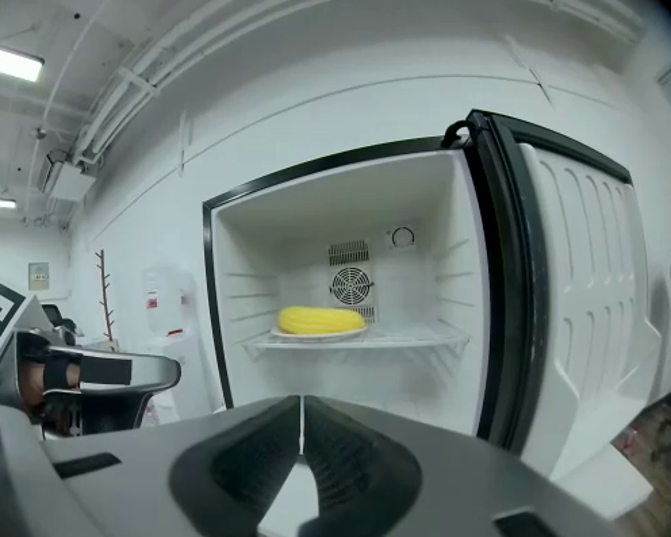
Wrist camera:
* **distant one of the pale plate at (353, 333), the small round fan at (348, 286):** the small round fan
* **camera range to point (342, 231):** 47.1 cm
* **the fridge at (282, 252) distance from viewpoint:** 49.9 cm
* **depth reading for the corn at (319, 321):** 31.4 cm
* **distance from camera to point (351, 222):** 45.4 cm
